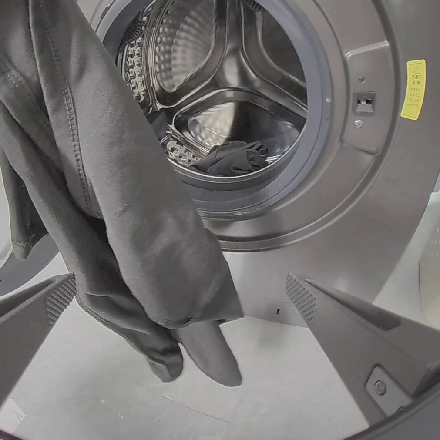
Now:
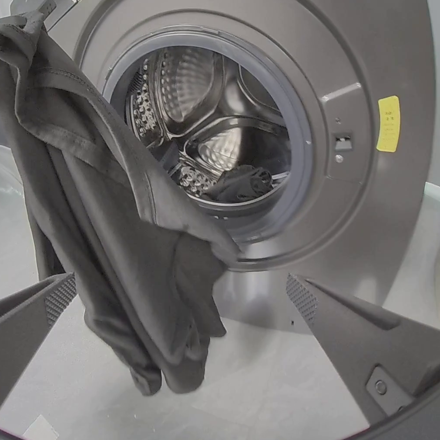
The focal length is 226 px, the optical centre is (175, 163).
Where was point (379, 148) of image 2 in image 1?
[402, 114]
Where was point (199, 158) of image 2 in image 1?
[188, 133]
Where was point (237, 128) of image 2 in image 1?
[231, 103]
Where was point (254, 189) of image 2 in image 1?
[251, 162]
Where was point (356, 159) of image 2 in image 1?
[376, 125]
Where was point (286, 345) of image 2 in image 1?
[269, 335]
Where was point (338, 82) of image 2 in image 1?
[365, 37]
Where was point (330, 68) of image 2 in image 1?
[357, 21]
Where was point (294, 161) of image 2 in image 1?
[308, 123]
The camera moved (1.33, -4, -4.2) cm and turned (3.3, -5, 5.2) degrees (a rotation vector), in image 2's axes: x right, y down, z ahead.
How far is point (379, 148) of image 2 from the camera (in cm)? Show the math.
Same point in image 1: (402, 114)
Lens distortion: too large to triangulate
Estimated depth ≈ 17.6 cm
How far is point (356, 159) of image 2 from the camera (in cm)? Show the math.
Same point in image 1: (376, 125)
Lens distortion: too large to triangulate
Estimated depth ≈ 19.9 cm
